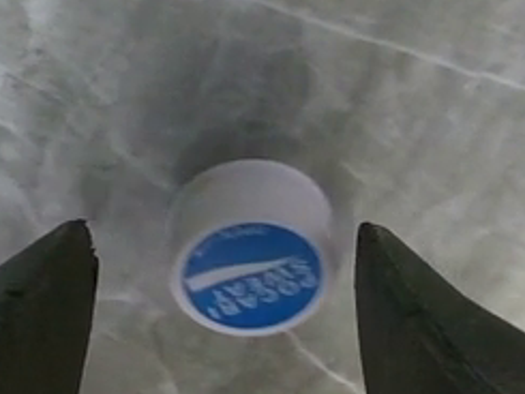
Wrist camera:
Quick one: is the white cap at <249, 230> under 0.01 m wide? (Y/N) N
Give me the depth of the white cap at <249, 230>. The depth is 0.136 m.
